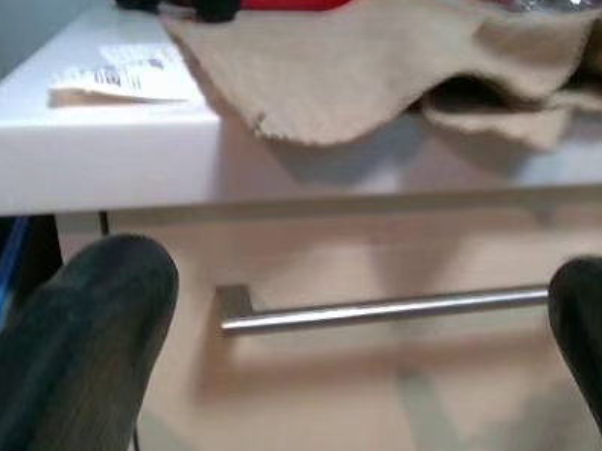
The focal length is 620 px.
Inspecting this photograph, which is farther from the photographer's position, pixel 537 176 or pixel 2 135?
pixel 537 176

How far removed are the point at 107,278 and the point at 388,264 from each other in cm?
22.3

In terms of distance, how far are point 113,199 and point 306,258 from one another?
9.0 centimetres

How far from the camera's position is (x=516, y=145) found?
0.856ft

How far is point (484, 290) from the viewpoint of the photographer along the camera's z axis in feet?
0.958

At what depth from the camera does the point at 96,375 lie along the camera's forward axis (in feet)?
0.231

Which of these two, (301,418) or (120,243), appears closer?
(120,243)

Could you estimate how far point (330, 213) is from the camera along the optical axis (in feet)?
0.895

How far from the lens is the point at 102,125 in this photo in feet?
0.765

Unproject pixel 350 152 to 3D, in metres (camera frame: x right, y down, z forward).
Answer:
(0.020, -0.029, 0.246)

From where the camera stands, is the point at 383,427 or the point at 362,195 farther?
the point at 383,427

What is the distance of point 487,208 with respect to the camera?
0.288 meters

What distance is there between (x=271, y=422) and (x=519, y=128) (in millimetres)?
201

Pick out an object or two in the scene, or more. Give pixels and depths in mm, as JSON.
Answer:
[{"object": "drawer handle", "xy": [389, 305], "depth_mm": 275}, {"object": "paper slip", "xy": [123, 81], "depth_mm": 281}, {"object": "white countertop", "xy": [25, 134], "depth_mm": 229}]

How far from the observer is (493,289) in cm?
29.5

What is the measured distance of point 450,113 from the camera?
0.778 feet

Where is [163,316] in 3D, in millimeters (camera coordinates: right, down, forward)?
(-22, 15, 99)

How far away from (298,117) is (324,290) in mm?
99
